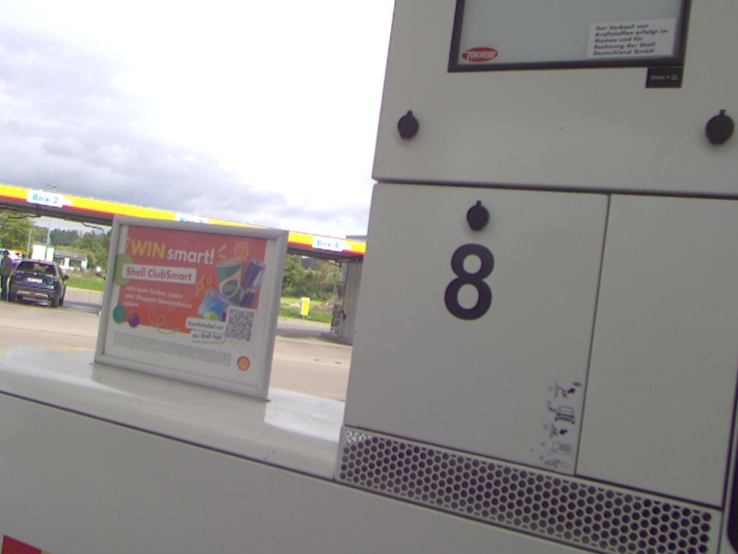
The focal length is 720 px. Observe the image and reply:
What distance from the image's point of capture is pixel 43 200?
22.5 m

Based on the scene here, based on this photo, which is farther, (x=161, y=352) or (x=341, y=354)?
(x=341, y=354)

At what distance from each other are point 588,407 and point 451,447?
10544 millimetres

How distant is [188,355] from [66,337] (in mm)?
2886

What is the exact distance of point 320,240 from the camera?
25.7 metres

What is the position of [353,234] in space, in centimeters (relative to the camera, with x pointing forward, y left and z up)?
(3201, 71, 176)

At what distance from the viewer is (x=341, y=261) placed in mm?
31447

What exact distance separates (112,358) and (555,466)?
8.73m

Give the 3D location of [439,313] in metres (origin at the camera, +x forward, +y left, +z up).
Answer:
(27.58, -2.58, -1.32)

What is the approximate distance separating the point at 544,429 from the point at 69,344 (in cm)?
993

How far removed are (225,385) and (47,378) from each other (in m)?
3.43

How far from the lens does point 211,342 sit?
20.7 m

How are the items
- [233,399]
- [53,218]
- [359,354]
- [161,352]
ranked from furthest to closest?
[53,218], [359,354], [161,352], [233,399]

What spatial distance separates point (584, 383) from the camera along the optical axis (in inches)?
1013

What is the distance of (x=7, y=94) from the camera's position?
6.60ft

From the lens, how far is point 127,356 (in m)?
14.6

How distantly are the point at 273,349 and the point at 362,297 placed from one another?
6883 millimetres

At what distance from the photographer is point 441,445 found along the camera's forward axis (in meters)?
9.17

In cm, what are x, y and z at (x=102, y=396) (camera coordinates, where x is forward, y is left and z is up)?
(857, 329, -141)

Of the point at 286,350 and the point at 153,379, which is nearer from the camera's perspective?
the point at 153,379

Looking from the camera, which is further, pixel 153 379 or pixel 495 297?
pixel 495 297

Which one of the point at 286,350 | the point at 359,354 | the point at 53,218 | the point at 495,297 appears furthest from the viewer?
the point at 495,297

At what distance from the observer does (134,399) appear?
870 centimetres
